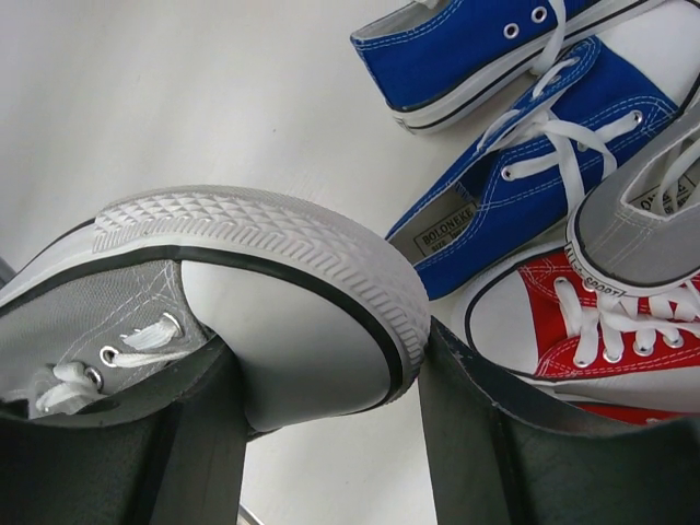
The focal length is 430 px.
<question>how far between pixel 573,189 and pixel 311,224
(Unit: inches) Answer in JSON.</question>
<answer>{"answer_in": 8}</answer>
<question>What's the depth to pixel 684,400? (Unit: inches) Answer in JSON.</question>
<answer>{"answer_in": 10}</answer>
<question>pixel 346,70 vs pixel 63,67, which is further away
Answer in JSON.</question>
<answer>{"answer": "pixel 63,67"}</answer>
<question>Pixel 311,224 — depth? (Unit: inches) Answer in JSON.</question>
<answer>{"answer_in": 4}</answer>
